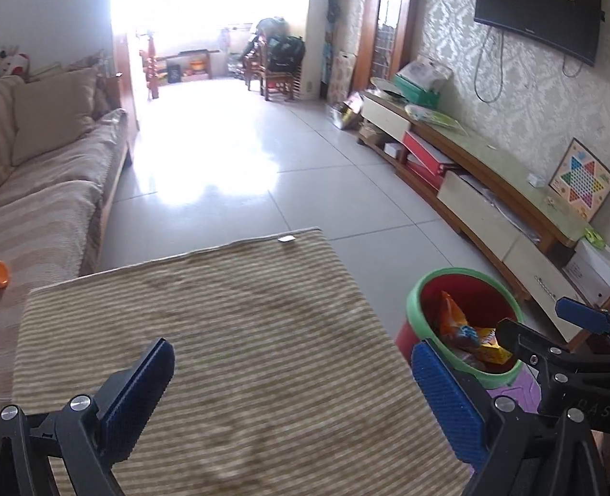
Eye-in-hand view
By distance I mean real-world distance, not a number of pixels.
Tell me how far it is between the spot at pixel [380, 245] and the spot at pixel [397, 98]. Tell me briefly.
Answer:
~3.4ft
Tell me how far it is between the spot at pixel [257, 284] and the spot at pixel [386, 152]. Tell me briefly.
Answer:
~5.2ft
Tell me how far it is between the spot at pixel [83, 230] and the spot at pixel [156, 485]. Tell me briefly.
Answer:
~2.3ft
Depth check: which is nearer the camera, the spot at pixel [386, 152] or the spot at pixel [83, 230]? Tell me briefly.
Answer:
Closer: the spot at pixel [83, 230]
